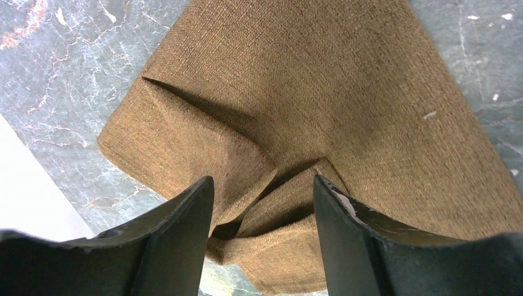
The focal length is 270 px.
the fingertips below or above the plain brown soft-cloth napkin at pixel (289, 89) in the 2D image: below
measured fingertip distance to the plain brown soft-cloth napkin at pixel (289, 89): 5.2 cm
